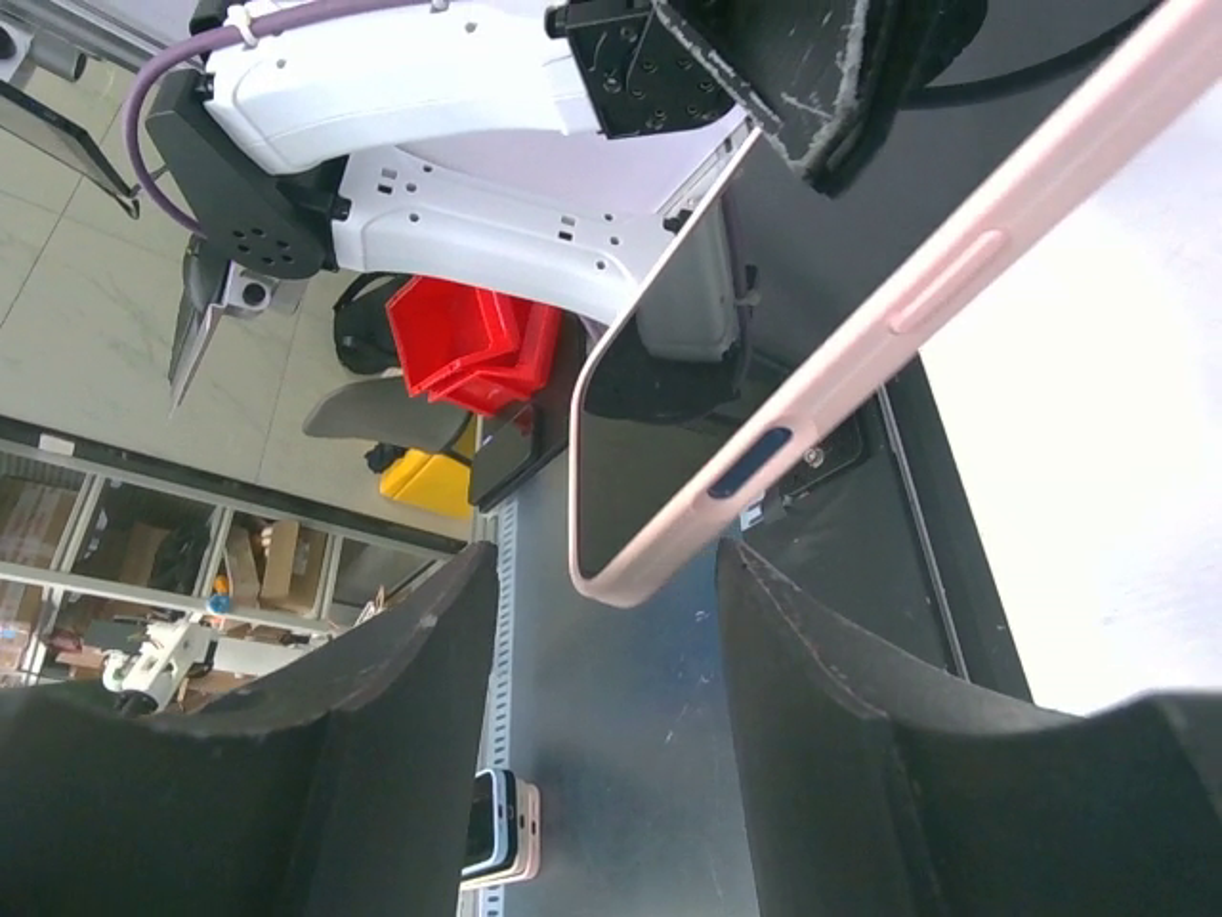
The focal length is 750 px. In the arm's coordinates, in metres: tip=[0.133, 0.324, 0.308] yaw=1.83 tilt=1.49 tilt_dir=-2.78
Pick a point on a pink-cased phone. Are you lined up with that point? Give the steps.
Pink-cased phone: at (1169, 62)
Where the gripper would land if lowered straight down: (606, 555)
Offset right in the image ≈ 0.110 m
Offset up in the image ≈ 0.017 m
Image right, in the arm's axes = (cos(yaw), sin(yaw)) = (cos(1.83), sin(1.83)) = (-0.256, 0.967)
Image up, in the arm's axes = (-sin(yaw), cos(yaw)) = (-0.967, -0.256)
Move = offset right × image right + offset up × image up = 0.110 × (-0.256, 0.967) + 0.017 × (-0.967, -0.256) = (-0.045, 0.102) m
Goal = tip + move = (0.133, 0.324) + (-0.045, 0.102) = (0.088, 0.426) m
Length of the move = √((-0.045)² + 0.102²) = 0.111 m
Lined up (within 0.02 m)? 0.111 ≥ 0.02, so no
